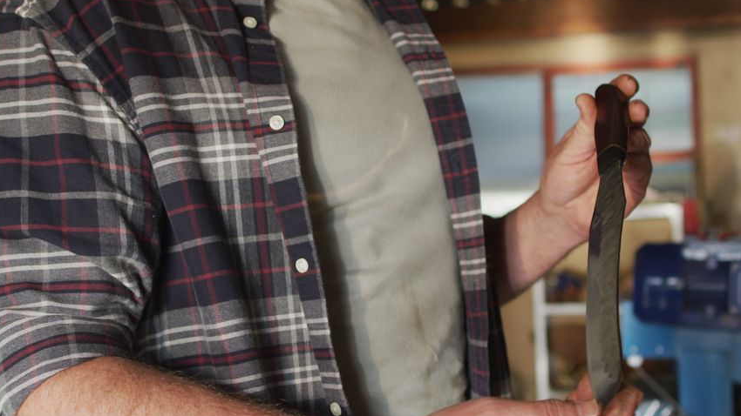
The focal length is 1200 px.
[request] So how long's the hand-forged knife at pixel <606, 247>? Don't use digits.
[reply] Eleven inches
[request] Any idea how far the rolled-up sleeve at pixel <43, 216> is from the blue motor housing at pixel <713, 285>? Don't use digits.
[reply] Fifty-one inches
